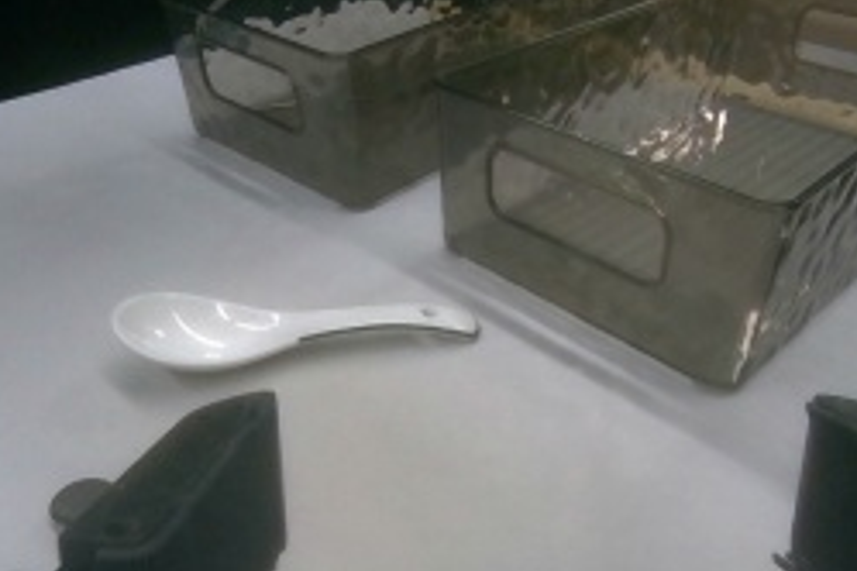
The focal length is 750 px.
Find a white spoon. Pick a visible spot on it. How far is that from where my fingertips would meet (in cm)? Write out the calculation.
Where the fingertips would meet: pixel (529, 429), depth ≈ 11.2 cm
White spoon: pixel (259, 331), depth ≈ 29.2 cm
Forward = object depth − fingertip depth = 29.2 − 11.2 = 18.0 cm
Right of the fingertips ≈ -9.1 cm
Down from the fingertips ≈ -2.7 cm
Straight-line distance = √(forward² + right² + down²) = √(18.0² + (-9.1)² + (-2.7)²) = 20.3 cm
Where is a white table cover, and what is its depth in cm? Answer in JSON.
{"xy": [569, 524], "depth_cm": 22.9}
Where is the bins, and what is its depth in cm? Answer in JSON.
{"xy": [703, 318], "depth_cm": 25.5}
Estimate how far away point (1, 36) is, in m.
0.633
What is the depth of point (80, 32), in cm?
66.4
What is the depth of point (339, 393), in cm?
27.3
